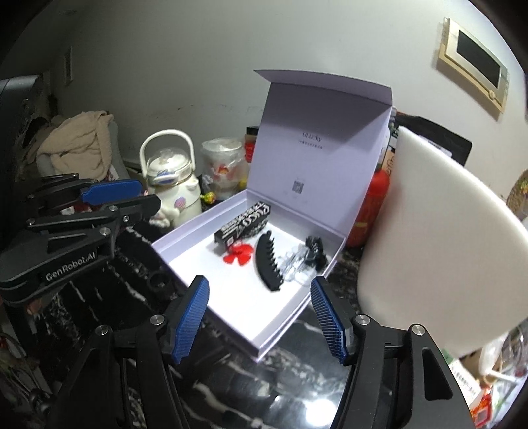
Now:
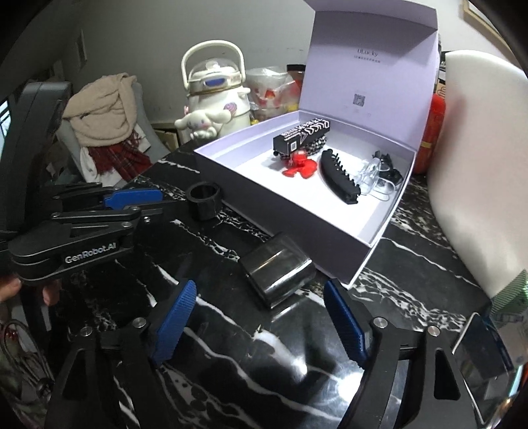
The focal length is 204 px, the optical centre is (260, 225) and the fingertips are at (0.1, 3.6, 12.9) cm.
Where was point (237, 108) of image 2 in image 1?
[186, 201]
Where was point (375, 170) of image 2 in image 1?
[300, 260]
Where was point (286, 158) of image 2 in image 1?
[226, 246]
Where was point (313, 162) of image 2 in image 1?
[251, 249]
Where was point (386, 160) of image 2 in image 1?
[317, 243]
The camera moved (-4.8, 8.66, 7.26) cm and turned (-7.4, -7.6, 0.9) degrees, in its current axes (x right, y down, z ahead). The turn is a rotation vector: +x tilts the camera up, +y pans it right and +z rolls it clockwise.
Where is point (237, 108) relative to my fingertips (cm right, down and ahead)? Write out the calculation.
Same point in image 1: (186, 201)
Lens distortion: too large to triangulate
Depth by eye ≈ 25.5 cm
Right of the camera ≈ -3.3 cm
Down from the camera ≈ -16.7 cm
From the fingertips = (right, down, depth) - fingertips = (-3.3, -16.7, 25.5) - (0.1, 3.6, 12.9) = (-3.4, -20.3, 12.6) cm
Between the fingers? no
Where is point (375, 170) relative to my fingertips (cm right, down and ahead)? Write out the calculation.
Same point in image 1: (300, 260)
Lens distortion: too large to triangulate
Depth by eye ≈ 23.0 cm
Right of the camera ≈ 15.0 cm
Down from the camera ≈ -7.2 cm
From the fingertips = (right, down, depth) - fingertips = (15.0, -7.2, 23.0) - (0.1, 3.6, 12.9) = (14.9, -10.8, 10.1) cm
Between the fingers? no
